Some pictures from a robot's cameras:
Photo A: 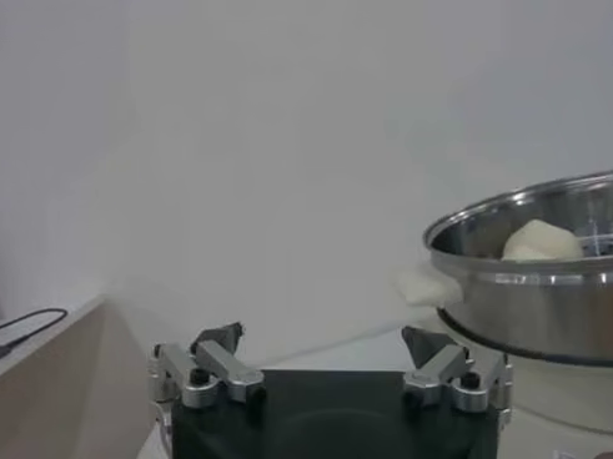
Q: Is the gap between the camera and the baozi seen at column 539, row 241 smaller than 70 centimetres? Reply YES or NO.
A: YES.
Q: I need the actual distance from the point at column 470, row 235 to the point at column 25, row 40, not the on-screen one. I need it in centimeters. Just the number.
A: 74.6
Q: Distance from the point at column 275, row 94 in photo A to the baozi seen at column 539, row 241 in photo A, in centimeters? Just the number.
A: 44.4
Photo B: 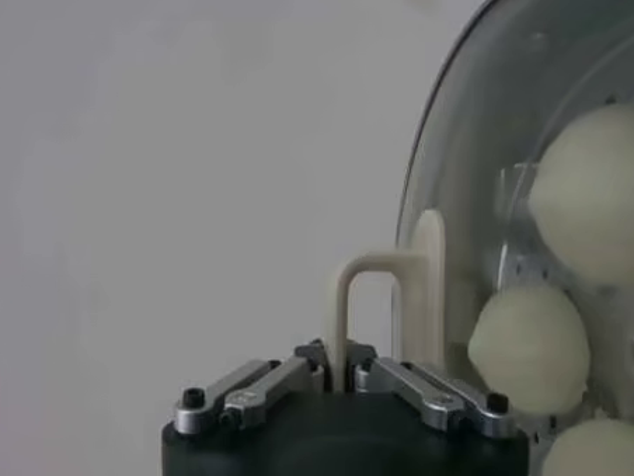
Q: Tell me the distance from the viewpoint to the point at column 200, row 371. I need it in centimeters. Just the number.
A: 49.7
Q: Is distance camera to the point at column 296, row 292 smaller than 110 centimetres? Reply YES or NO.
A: YES.
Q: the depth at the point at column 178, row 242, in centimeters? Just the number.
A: 49.1
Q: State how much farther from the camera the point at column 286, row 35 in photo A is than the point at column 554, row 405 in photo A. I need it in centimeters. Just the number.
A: 34.8
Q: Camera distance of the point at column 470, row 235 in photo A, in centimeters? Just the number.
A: 46.5
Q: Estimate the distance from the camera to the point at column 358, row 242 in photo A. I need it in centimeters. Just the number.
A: 69.1
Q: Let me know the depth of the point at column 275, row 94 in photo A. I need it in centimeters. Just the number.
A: 66.2
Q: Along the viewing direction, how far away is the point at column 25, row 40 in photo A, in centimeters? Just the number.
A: 66.7
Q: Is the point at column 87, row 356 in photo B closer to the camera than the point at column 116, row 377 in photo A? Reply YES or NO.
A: YES.
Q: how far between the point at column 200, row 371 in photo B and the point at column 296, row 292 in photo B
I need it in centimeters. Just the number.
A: 13.3
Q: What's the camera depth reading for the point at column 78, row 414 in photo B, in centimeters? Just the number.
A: 49.0
